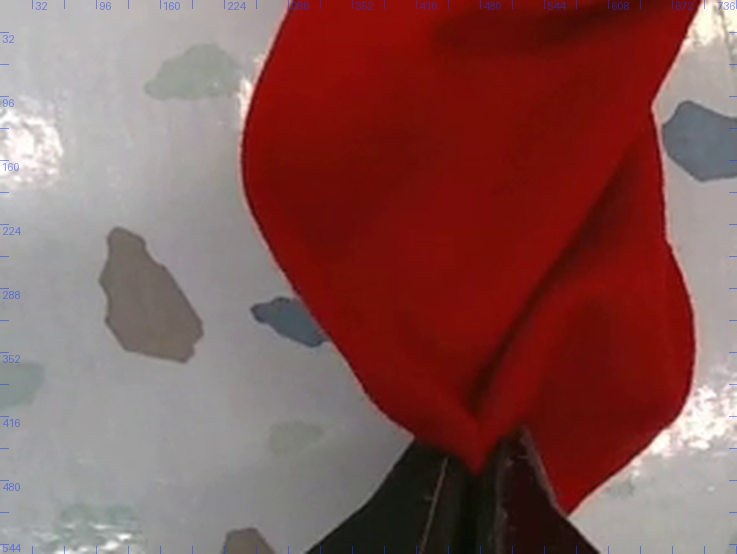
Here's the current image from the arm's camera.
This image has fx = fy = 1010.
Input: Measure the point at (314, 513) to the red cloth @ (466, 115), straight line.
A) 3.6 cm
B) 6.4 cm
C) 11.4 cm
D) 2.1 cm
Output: B
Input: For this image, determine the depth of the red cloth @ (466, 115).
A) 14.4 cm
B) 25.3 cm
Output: A
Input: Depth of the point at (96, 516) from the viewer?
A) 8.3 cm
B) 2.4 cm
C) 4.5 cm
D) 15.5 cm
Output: D
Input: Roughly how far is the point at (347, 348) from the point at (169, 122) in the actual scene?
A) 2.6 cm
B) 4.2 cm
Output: B
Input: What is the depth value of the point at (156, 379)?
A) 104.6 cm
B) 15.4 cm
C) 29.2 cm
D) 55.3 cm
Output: B
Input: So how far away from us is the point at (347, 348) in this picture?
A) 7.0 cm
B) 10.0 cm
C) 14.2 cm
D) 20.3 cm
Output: C
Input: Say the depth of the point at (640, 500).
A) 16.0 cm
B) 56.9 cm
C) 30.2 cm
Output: A
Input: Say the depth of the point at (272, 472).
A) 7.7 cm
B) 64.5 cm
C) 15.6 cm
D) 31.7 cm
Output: C
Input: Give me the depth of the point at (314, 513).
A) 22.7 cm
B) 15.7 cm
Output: B
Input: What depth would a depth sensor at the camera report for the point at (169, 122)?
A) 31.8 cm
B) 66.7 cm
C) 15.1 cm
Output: C
